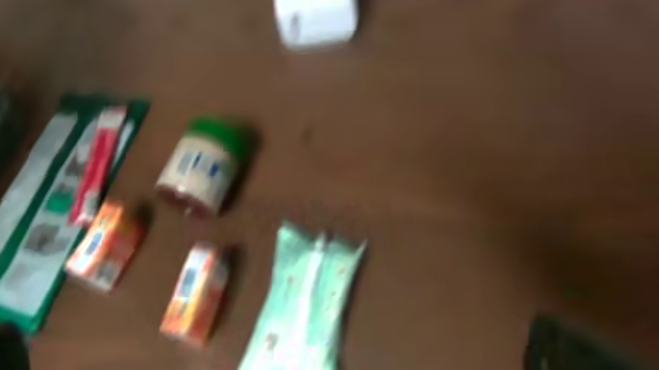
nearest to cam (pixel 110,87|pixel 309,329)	Pixel 309,329.
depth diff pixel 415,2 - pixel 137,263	107 mm.
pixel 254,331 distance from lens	440 mm.
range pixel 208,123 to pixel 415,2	294 mm.
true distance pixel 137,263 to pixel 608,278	423 mm.
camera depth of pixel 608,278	418 mm.
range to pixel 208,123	480 mm.
